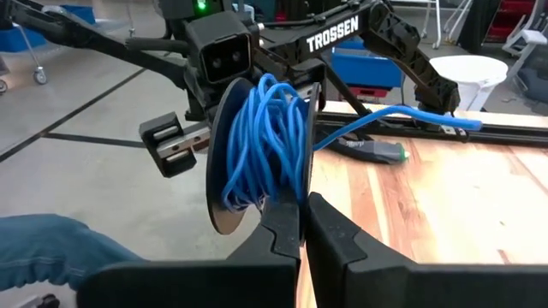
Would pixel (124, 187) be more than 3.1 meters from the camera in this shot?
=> no
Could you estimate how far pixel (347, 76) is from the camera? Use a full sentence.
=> The distance between the lens and pixel (347, 76) is 2.08 meters.
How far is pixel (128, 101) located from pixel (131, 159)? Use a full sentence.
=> The 3D distance between pixel (128, 101) and pixel (131, 159) comes to 1.00 meters.
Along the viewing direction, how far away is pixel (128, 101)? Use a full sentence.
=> Pixel (128, 101) appears at a camera distance of 2.63 meters.
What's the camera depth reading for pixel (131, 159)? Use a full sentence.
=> From the lens, pixel (131, 159) is about 1.90 meters away.
